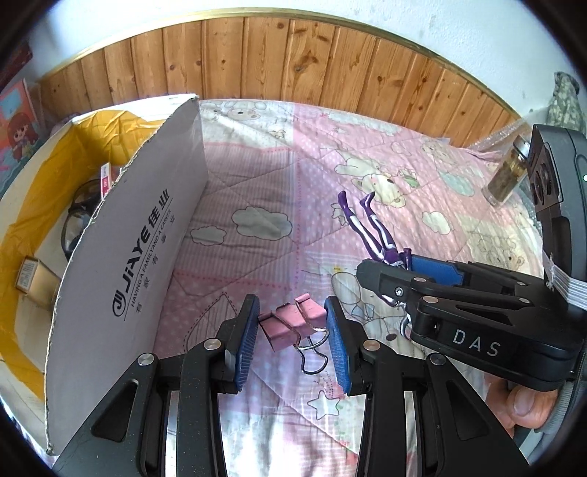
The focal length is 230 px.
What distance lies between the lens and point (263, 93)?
0.428 metres

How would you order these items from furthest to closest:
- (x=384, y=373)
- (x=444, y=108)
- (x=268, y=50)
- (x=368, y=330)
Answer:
(x=444, y=108) > (x=268, y=50) > (x=368, y=330) > (x=384, y=373)

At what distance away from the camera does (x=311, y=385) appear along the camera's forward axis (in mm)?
161

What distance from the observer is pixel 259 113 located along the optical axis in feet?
1.307

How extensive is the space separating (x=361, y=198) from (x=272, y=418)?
27.4cm

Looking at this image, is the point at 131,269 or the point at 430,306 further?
the point at 131,269

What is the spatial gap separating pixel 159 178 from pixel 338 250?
0.185m

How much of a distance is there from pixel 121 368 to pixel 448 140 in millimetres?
787

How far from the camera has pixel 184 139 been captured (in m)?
0.175

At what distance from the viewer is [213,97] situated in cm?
42.6

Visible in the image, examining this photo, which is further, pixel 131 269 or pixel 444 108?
pixel 444 108

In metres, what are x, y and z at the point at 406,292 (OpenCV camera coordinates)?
(0.062, 0.026, 0.108)

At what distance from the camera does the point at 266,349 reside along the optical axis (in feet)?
0.573

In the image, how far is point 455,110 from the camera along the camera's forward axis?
407 millimetres

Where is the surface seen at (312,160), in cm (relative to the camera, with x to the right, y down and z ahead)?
(3.3, -12.3, 32.1)

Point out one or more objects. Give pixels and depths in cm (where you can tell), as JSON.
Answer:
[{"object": "glass jar", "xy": [508, 180]}, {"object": "open grey cardboard box", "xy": [139, 235], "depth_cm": 12.9}, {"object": "small carton", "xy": [29, 281]}, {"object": "pink binder clip", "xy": [294, 325], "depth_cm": 11.4}]

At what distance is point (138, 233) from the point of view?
12.8cm

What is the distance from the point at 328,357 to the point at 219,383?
134 millimetres
